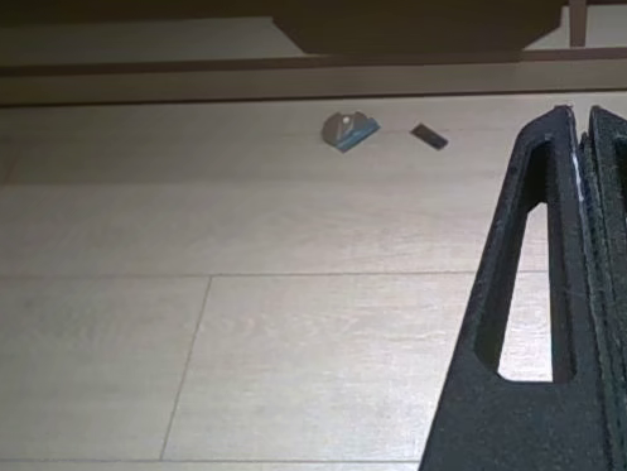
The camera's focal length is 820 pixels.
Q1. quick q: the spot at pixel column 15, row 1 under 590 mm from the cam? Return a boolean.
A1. false

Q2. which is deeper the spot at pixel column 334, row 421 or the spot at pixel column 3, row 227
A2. Between the spot at pixel column 334, row 421 and the spot at pixel column 3, row 227, the more distant from the lens is the spot at pixel column 3, row 227.

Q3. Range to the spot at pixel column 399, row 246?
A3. The photo places the spot at pixel column 399, row 246 at a depth of 878 mm.

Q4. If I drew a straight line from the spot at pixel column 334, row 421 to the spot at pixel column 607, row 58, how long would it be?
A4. Between the spot at pixel column 334, row 421 and the spot at pixel column 607, row 58, the distance is 490 mm.

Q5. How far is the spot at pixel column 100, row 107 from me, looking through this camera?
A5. The photo places the spot at pixel column 100, row 107 at a depth of 1104 mm.

